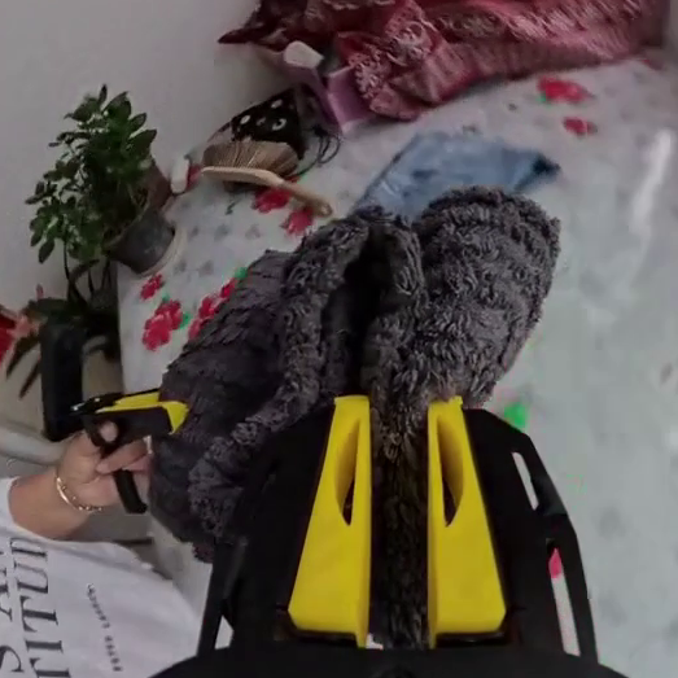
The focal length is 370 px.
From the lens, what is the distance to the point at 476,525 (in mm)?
66

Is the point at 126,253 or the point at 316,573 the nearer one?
the point at 316,573

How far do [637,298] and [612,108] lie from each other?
1.902 ft

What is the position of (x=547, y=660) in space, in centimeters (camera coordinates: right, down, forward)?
(3.1, 4.7, 3.5)

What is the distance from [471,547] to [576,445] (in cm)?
44.0

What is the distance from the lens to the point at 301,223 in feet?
2.600

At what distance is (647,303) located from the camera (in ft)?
1.401

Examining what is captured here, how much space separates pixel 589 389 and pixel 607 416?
0.045 m

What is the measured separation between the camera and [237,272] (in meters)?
0.804

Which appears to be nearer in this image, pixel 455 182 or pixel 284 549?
pixel 284 549

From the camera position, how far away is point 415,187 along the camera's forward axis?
619 mm

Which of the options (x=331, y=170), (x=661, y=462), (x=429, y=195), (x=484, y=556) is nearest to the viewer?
(x=484, y=556)

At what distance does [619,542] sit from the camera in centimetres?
30.8

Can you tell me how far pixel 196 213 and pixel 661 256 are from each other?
3.672 feet

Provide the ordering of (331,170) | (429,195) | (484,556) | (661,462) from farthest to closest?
1. (331,170)
2. (429,195)
3. (661,462)
4. (484,556)

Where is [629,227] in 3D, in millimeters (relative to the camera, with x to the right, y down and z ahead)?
(483, -215, 494)

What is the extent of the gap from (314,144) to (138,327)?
0.659 metres

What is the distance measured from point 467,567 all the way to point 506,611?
0.038 feet

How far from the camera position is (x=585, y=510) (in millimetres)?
347

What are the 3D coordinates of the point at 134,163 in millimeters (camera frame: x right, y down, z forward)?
(-479, -419, 751)

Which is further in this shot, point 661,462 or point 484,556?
point 661,462

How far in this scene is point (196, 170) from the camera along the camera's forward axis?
117.7 cm

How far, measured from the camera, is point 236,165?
918mm
